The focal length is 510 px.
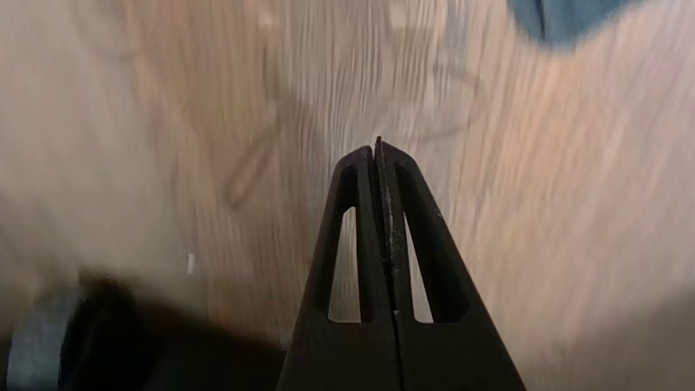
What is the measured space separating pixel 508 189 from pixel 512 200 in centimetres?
1.3

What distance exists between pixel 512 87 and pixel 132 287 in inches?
17.13

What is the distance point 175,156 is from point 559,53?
1.022ft

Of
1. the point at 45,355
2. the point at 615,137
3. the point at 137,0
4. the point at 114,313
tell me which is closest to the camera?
the point at 137,0

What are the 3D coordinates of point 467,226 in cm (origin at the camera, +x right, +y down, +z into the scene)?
(10.7, 2.7, 46.2)

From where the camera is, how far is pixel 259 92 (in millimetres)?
381

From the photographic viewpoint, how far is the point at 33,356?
443mm

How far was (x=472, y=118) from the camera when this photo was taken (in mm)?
389

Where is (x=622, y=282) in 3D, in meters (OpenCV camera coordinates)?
(0.269, 0.085, 0.504)

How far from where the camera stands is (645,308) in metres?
0.528

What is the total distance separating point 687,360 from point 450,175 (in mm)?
397

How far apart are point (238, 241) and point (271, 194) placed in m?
0.073

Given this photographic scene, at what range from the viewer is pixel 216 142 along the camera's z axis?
414 mm

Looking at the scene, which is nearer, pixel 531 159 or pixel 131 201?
pixel 531 159

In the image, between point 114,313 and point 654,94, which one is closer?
point 654,94

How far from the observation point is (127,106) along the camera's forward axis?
1.297 feet

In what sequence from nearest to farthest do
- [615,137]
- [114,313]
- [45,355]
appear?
1. [615,137]
2. [45,355]
3. [114,313]

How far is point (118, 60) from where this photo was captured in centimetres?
36.9

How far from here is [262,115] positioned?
0.395m

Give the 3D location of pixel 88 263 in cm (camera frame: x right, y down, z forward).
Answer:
(-27.5, 7.2, 52.5)

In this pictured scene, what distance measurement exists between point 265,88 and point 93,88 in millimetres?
137

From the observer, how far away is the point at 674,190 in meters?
0.427

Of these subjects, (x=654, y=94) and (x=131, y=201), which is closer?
(x=654, y=94)
